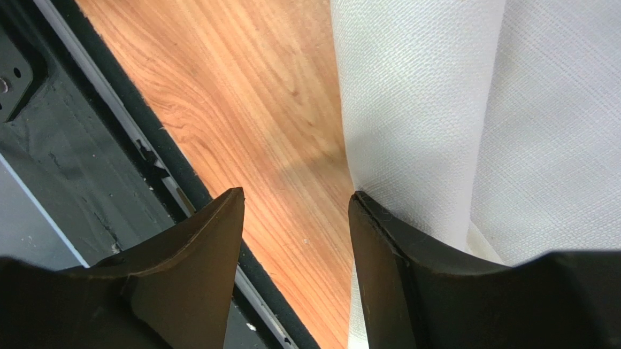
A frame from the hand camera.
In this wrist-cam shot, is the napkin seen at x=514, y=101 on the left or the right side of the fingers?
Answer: Right.
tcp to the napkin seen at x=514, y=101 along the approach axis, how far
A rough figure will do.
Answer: 1 cm.
